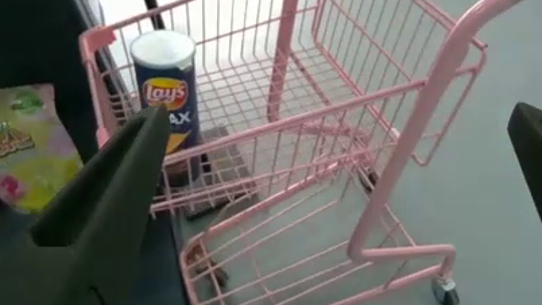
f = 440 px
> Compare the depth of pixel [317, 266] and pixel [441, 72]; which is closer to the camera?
pixel [441, 72]
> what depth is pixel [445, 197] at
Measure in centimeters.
131.7
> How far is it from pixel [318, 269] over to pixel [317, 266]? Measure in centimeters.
0.9
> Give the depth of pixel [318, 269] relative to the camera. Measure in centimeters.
116.5
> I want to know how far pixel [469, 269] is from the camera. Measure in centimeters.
117.6
